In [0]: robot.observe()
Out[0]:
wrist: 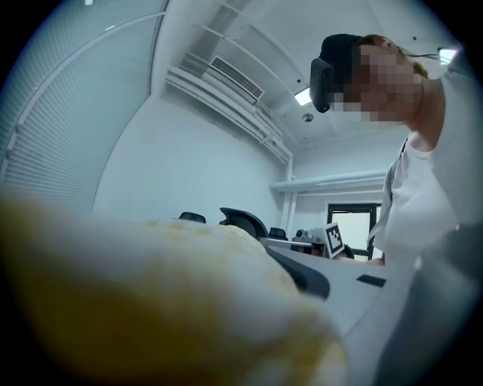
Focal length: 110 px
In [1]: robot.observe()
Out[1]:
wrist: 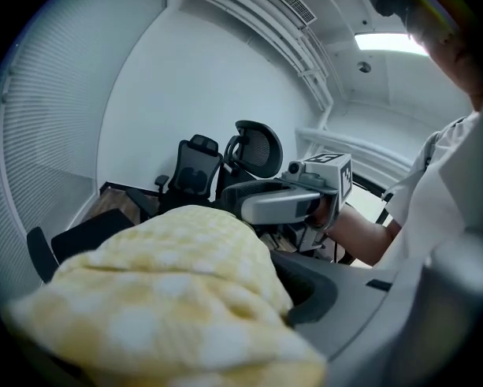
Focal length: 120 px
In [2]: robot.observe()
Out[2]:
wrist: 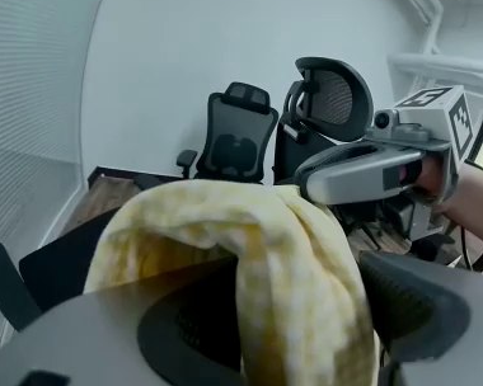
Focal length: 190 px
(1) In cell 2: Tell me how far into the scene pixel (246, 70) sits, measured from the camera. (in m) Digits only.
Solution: 1.43
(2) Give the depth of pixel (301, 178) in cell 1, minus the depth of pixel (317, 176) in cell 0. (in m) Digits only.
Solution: -1.97
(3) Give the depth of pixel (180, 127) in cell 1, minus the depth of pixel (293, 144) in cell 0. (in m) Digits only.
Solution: -1.35
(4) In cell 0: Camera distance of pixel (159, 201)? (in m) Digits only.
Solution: 1.28
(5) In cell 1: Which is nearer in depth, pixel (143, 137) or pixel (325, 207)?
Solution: pixel (325, 207)
